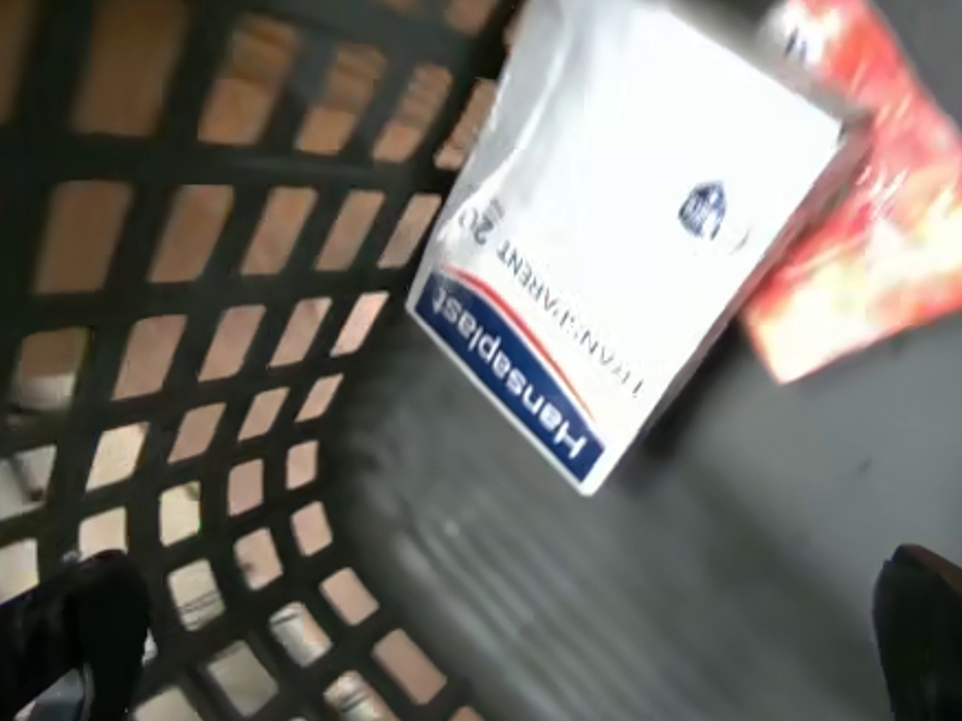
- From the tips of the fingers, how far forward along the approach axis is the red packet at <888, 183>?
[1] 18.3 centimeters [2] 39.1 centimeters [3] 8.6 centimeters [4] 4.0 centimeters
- [3]
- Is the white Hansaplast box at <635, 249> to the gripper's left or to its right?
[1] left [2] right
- [2]
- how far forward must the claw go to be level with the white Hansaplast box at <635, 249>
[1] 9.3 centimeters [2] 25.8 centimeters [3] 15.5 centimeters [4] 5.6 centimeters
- [1]
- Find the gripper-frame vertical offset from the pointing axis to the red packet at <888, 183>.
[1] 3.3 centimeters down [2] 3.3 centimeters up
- [2]
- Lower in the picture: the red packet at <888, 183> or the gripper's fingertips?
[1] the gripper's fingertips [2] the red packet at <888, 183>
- [1]
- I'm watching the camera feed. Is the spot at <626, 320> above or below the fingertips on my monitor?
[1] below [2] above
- [2]
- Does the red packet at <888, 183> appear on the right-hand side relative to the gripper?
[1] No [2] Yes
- [2]
